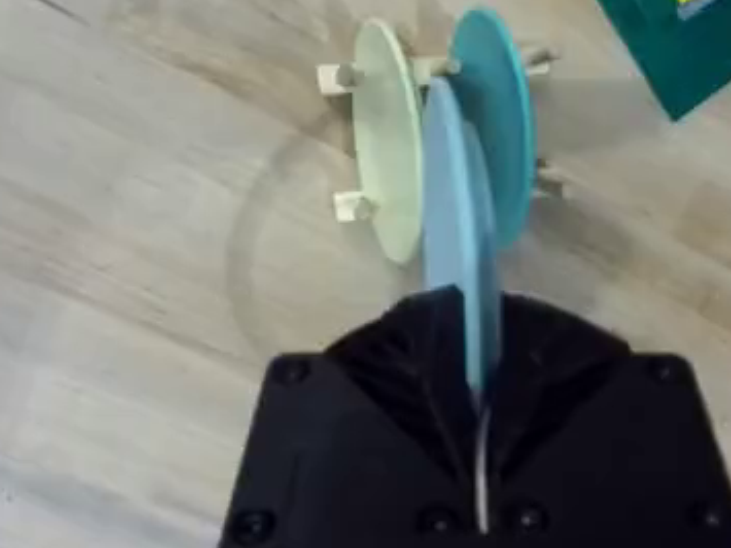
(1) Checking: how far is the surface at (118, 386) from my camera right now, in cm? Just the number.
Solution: 44.1
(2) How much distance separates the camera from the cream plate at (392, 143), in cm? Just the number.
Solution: 34.6
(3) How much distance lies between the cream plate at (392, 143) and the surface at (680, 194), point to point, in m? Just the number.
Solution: 0.200
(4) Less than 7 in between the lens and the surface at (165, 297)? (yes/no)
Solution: No
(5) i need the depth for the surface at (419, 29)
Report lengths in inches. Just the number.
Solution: 16.2
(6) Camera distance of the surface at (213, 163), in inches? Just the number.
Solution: 16.6
